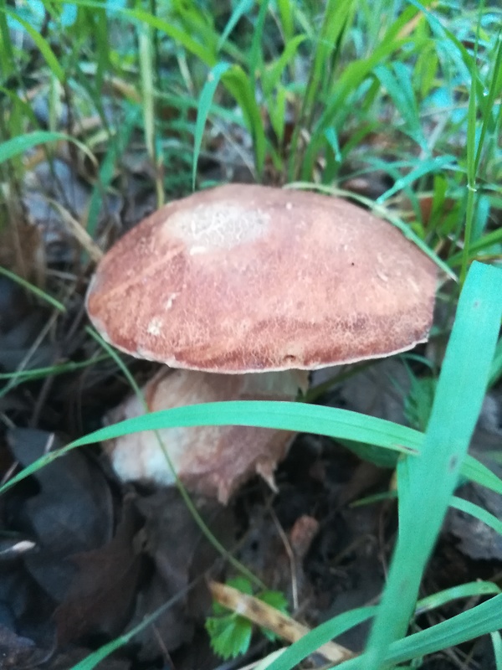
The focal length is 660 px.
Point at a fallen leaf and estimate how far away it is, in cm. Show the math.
Location: (103, 585)
Edge pixels: (64, 642), (138, 515)
Size in pixels = sqrt((138 - 64)**2 + (642 - 515)**2) = 147 px
Real size ~ 5.0 cm
Depth = focal length * real size / size in pixels = 660 * 5.0 / 147 = 22.4 cm
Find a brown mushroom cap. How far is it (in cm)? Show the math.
Location: (263, 285)
Edge pixels: (89, 287), (433, 282)
Size in pixels = sqrt((433 - 89)**2 + (287 - 282)**2) = 344 px
Real size ~ 11.4 cm
Depth = focal length * real size / size in pixels = 660 * 11.4 / 344 = 21.9 cm
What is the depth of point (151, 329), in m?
0.22
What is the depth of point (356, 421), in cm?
17.1
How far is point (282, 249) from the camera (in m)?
0.22
